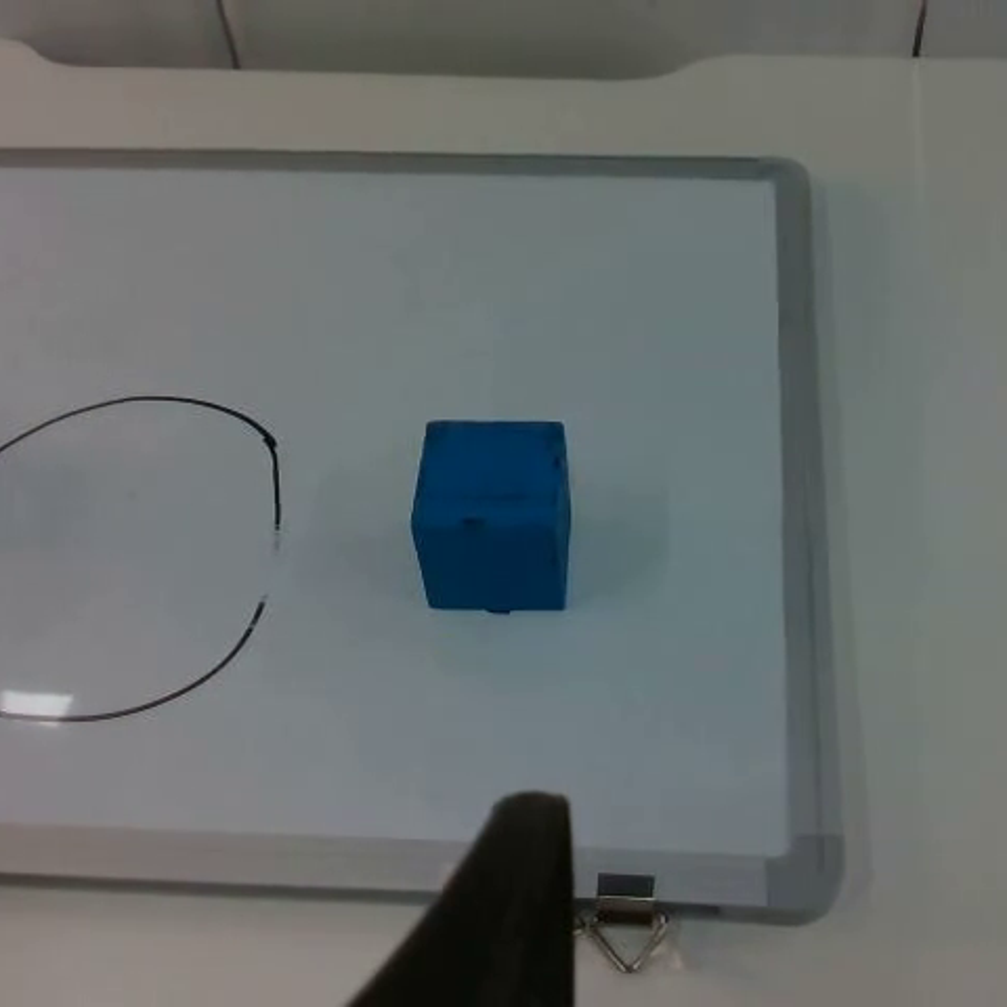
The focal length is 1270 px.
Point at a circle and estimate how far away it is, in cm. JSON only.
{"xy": [124, 556], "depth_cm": 48.9}
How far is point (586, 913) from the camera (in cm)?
39.4
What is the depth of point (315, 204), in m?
0.628
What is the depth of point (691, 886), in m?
0.393
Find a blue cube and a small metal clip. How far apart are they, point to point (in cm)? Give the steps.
Blue cube: at (494, 512), depth ≈ 42.4 cm
Small metal clip: at (628, 924), depth ≈ 39.3 cm
Difference in the image plane ≈ 13.4 cm
Depth difference = 42.4 − 39.3 = 3.1 cm
Straight-line distance = √(difference in the image plane² + depth difference²) = √(13.4² + 3.1²) = 13.8 cm
